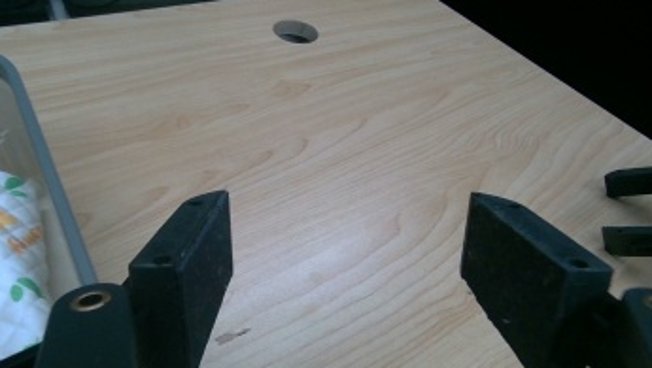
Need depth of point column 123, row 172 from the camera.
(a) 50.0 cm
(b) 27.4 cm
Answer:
(b) 27.4 cm
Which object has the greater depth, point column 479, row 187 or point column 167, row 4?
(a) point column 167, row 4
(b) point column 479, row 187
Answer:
(a) point column 167, row 4
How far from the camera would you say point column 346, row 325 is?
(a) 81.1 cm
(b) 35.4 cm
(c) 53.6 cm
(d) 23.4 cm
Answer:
(d) 23.4 cm
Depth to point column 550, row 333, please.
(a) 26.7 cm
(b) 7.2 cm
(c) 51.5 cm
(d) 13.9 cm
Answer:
(b) 7.2 cm
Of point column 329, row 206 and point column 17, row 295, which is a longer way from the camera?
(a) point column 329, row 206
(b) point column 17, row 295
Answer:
(a) point column 329, row 206
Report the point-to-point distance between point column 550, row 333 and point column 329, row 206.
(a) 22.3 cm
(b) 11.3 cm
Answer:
(a) 22.3 cm
